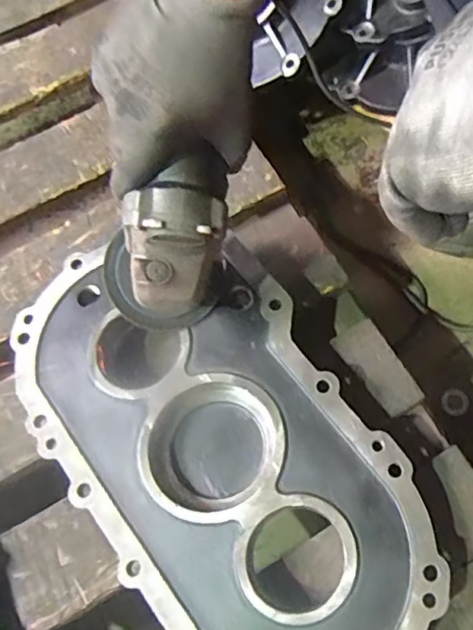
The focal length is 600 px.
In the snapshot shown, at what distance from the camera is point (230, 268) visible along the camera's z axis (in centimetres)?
52.8

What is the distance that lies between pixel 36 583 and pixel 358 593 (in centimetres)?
25.7

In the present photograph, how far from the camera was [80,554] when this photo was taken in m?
0.497

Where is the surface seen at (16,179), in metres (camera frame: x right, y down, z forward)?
(-0.229, -0.143, 0.664)

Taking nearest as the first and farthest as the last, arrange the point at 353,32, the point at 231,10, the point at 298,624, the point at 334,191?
the point at 231,10 → the point at 298,624 → the point at 353,32 → the point at 334,191

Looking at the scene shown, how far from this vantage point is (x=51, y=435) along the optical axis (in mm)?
498

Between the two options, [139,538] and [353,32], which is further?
[353,32]

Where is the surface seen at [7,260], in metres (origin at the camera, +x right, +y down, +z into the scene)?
(-0.223, -0.054, 0.622)

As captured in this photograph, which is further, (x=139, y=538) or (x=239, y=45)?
(x=139, y=538)

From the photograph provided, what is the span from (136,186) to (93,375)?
0.577 feet

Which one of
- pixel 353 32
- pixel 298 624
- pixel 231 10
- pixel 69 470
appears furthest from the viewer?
pixel 353 32

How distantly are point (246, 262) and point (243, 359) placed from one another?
92 mm

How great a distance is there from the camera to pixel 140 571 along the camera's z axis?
0.447 m

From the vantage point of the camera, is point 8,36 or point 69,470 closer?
point 69,470

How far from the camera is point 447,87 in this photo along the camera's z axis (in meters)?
0.208

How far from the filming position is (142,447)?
19.00 inches

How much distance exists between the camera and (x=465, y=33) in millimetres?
213

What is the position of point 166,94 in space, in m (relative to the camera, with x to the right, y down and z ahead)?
(-0.040, -0.132, 0.365)

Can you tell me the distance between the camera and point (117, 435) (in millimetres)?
488

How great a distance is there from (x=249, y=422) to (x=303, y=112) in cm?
48.9

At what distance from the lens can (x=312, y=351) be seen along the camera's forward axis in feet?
1.712

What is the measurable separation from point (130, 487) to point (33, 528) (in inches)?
4.00

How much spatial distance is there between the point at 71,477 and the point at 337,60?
0.508 metres
